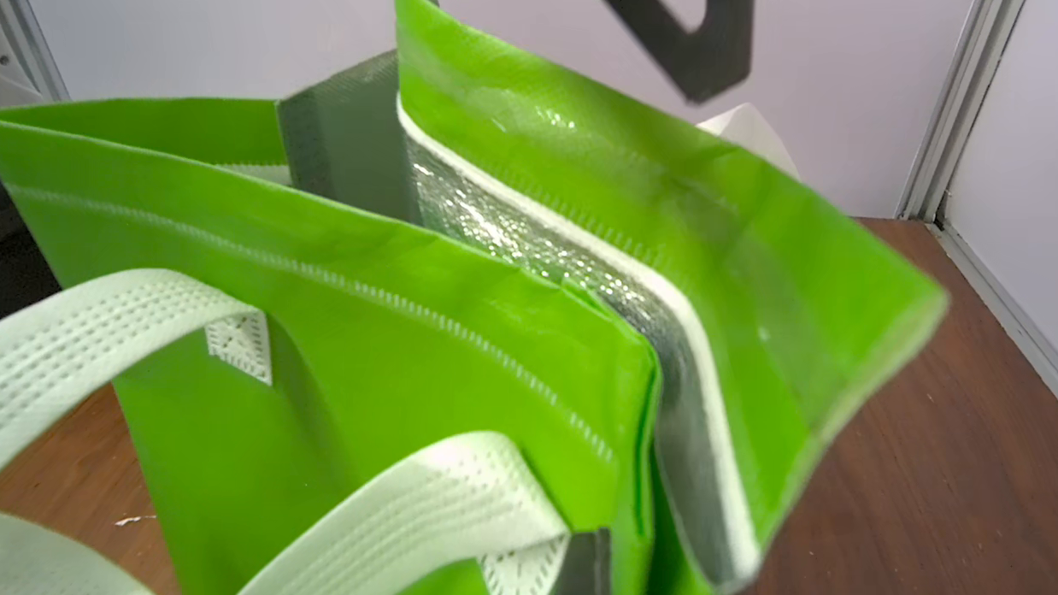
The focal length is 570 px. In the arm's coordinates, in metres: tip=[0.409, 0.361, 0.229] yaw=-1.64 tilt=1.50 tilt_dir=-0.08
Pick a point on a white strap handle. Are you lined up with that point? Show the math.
White strap handle: pixel (457, 504)
Spot straight below the gripper: (586, 565)
Gap right in the image: about -0.024 m
Gap up in the image: about 0.008 m
Image right, in the arm's axes = (cos(yaw), sin(yaw)) = (cos(-1.64), sin(-1.64)) = (-0.069, -0.998)
Image up, in the arm's axes = (-sin(yaw), cos(yaw)) = (0.998, -0.069)
Move = gap right * image right + gap up * image up = -0.024 * (-0.069, -0.998) + 0.008 * (0.998, -0.069) = (0.010, 0.023) m
New position = tip + move = (0.409, 0.361) + (0.010, 0.023) = (0.419, 0.384) m
Distance to move = sqrt(0.010^2 + 0.023^2) = 0.025 m
Lined up (within 0.02 m)? 0.025 >= 0.02, so no
